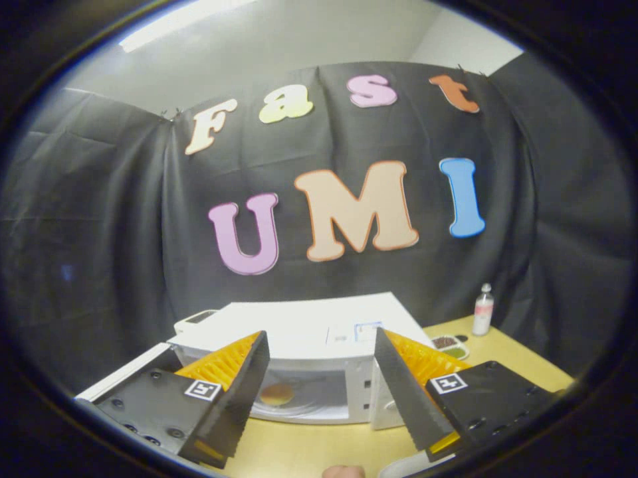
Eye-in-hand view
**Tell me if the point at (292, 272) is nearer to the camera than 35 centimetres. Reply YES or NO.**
NO

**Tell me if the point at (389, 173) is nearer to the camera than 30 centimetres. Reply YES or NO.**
NO

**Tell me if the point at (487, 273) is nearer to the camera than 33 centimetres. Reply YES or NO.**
NO

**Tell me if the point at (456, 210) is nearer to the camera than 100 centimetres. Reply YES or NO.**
YES

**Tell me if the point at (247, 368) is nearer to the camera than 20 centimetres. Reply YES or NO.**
YES

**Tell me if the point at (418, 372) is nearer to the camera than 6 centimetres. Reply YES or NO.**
NO

